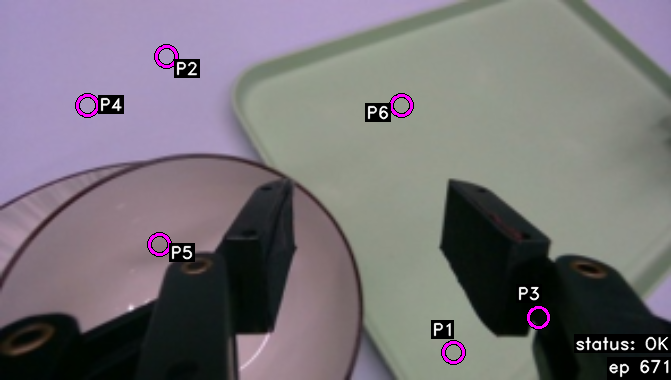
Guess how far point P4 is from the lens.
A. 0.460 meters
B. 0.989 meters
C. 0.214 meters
C

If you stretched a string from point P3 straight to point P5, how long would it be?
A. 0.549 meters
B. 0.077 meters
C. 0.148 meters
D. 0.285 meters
C

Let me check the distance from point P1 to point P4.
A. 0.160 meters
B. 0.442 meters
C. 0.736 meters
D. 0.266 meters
D

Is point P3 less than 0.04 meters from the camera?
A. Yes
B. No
B

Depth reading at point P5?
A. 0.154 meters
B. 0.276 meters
A

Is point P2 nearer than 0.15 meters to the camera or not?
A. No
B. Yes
A

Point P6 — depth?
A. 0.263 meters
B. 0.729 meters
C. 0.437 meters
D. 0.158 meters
A

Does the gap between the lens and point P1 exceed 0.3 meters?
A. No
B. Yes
A

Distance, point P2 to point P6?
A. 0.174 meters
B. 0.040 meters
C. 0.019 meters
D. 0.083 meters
A

